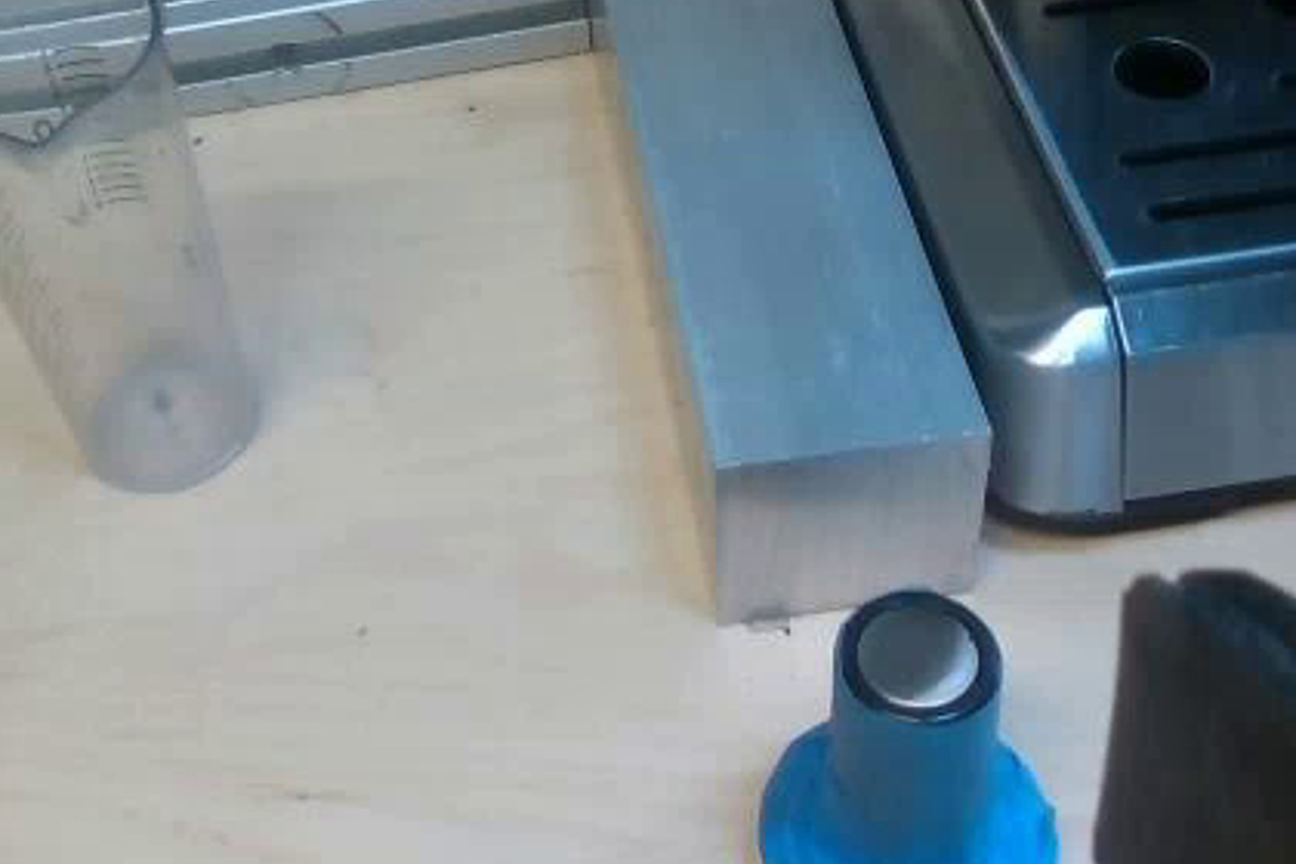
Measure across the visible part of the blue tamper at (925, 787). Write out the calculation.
Physical span ≈ 4.7 cm
Opposite edges: (760, 843), (1021, 756)
Span in the image = √((1021 - 760)² + (843 - 756)²) = 275 px
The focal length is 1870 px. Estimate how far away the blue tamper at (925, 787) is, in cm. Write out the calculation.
Depth = focal length · physical span / span in the image = 1870 · 4.7 / 275 = 32.0 cm
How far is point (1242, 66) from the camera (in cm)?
38.0
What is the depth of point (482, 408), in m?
0.417
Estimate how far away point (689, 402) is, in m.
0.359
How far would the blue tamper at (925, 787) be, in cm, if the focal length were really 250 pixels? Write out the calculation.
Depth = focal length · physical span / span in the image = 250 · 4.7 / 275 = 4.3 cm
